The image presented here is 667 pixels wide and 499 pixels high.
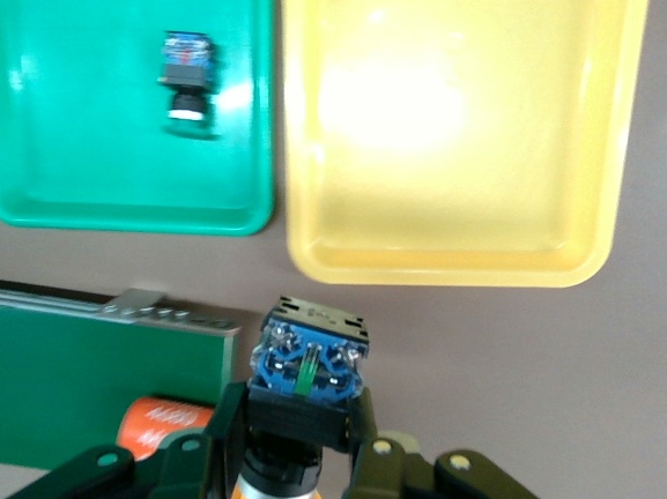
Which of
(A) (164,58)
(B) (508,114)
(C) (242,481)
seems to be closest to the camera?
(C) (242,481)

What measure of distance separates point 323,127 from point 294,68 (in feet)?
0.179

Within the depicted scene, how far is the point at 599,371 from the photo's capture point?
41.8cm

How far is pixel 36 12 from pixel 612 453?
0.661 metres

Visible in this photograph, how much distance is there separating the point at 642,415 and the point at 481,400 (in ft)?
0.503

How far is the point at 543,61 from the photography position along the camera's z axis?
361 mm

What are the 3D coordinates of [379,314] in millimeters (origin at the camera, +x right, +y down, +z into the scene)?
(43, 61, 416)

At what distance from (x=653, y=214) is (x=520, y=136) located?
5.33 inches

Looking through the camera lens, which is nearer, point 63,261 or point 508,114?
point 508,114

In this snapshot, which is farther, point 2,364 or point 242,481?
point 2,364

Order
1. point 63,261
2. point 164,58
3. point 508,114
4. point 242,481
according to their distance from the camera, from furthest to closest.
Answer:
point 63,261 → point 508,114 → point 164,58 → point 242,481

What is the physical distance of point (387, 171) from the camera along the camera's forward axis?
386 mm

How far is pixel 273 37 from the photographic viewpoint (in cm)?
35.3

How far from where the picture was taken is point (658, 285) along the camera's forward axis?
398 millimetres

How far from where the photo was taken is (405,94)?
1.218 feet

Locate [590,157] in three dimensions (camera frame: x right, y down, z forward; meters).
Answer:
(0.210, -0.075, 0.365)

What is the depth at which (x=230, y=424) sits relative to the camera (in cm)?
13.1

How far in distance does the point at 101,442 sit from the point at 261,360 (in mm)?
321

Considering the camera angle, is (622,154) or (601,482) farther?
(601,482)

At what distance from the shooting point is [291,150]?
1.177 ft

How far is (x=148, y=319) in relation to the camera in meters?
0.356

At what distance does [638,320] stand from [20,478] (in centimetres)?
64.8

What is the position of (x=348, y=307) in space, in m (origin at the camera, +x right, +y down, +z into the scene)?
(0.014, 0.054, 0.416)
